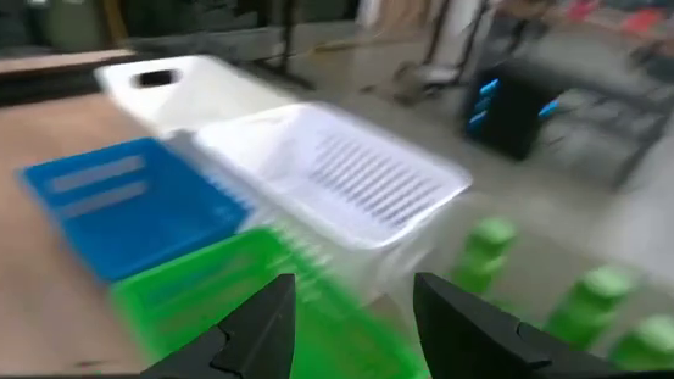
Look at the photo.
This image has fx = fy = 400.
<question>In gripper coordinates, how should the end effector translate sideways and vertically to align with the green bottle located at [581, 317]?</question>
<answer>Right 143 millimeters, down 81 millimeters</answer>
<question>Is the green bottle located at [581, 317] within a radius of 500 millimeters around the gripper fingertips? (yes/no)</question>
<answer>Yes</answer>
